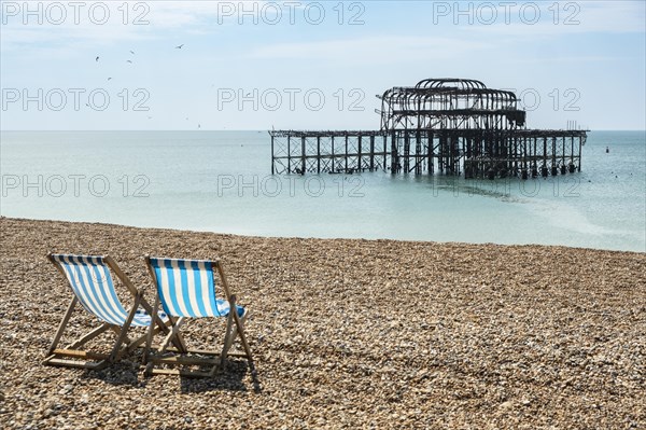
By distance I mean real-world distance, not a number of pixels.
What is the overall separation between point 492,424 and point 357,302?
291 centimetres

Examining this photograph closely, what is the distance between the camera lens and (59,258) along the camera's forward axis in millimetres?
5082

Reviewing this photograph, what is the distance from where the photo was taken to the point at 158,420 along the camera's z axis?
4.25 metres

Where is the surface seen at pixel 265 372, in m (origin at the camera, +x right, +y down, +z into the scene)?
(-0.38, 1.03, 5.05)

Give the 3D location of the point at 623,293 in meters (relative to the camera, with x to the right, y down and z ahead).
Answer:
(3.10, 0.81, 7.91)

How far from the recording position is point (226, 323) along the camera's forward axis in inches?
223

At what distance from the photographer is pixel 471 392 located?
4.72m

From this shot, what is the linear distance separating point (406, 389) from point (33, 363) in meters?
2.48

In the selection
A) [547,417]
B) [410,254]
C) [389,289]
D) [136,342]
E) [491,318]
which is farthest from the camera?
[410,254]

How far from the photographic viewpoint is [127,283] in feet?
17.1

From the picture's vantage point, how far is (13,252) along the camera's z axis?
9.84 m

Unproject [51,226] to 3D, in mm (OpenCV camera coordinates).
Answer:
(-4547, 198, 12844)

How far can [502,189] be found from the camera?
30.1 meters

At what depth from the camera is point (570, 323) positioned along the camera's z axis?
641cm

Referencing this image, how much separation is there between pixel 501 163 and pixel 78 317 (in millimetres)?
31311

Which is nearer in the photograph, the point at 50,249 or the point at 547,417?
the point at 547,417

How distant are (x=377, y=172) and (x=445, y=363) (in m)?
36.2

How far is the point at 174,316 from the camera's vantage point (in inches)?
217

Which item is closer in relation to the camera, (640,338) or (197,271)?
(197,271)

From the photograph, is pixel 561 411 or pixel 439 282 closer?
pixel 561 411

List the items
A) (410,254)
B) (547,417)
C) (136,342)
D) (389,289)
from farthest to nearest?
(410,254) > (389,289) > (136,342) > (547,417)

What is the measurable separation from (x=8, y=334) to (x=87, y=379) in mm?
1228

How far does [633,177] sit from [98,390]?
43386 mm
